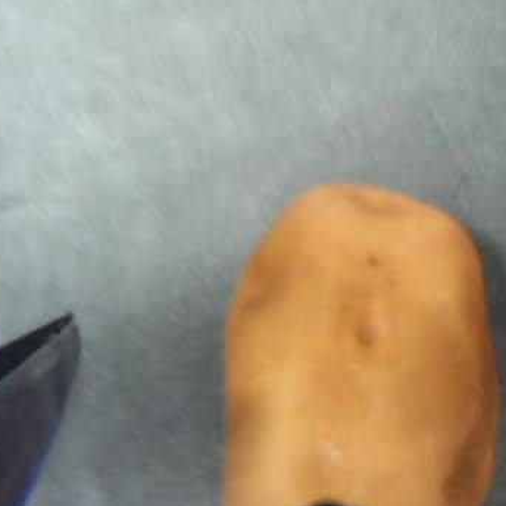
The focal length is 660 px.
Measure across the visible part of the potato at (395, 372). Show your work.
Real span ≈ 5.7 cm
Edges: (226, 370), (497, 374)
Apparent span = √((497 - 226)² + (374 - 370)²) = 271 px
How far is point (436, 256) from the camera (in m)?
0.14
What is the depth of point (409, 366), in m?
0.12
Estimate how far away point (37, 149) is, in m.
0.21
